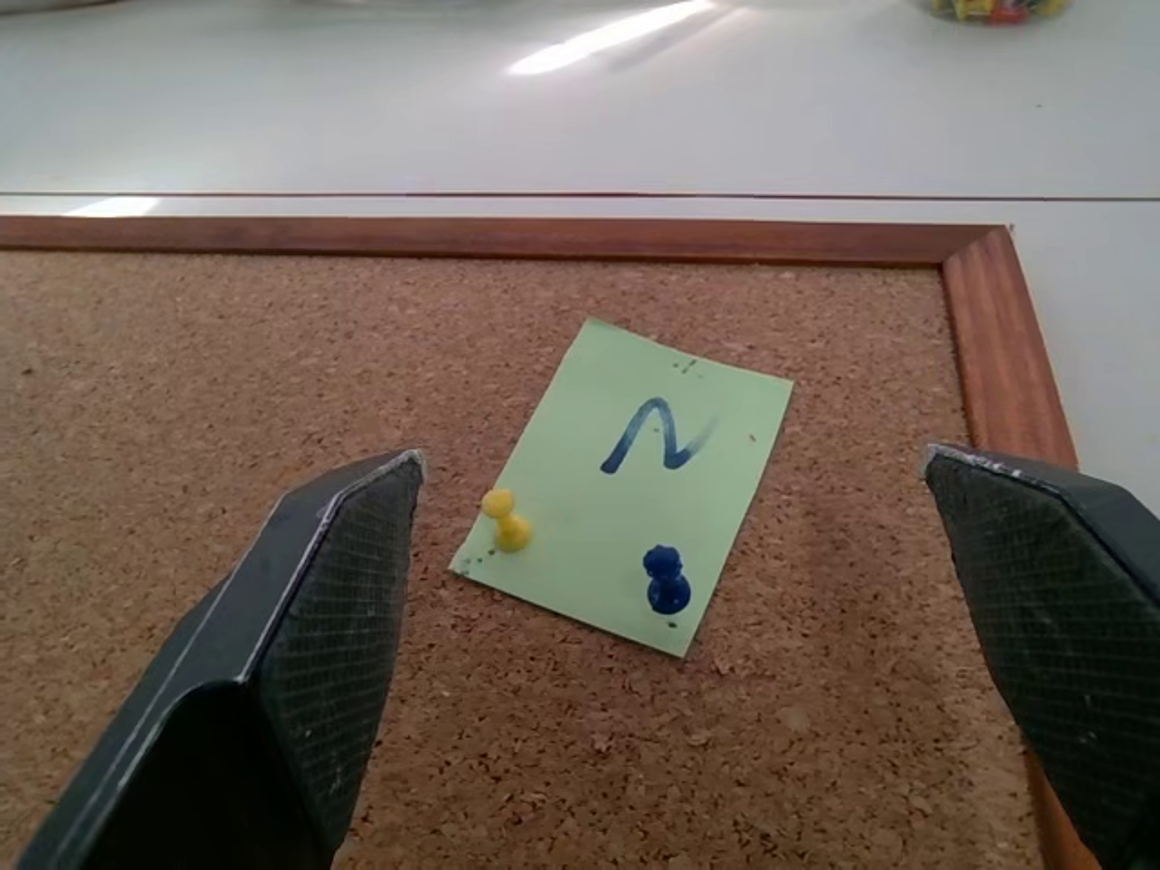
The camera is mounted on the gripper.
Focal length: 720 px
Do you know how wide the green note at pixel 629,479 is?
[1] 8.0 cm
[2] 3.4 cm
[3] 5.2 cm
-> [3]
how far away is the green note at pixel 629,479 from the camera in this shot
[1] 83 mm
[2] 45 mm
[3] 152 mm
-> [3]
